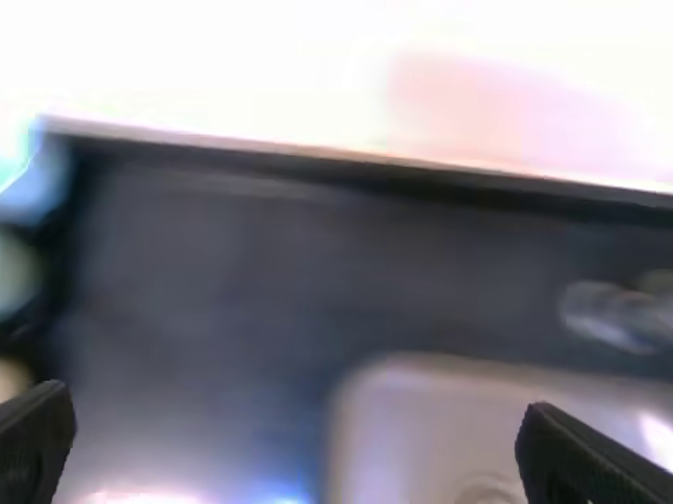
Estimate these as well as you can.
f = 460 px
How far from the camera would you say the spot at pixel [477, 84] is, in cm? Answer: 32.2
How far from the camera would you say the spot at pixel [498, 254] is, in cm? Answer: 40.9
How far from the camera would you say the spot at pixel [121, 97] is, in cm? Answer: 33.4
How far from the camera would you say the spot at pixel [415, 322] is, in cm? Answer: 39.4
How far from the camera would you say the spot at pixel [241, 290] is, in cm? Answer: 39.0
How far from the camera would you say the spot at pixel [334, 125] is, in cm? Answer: 34.2
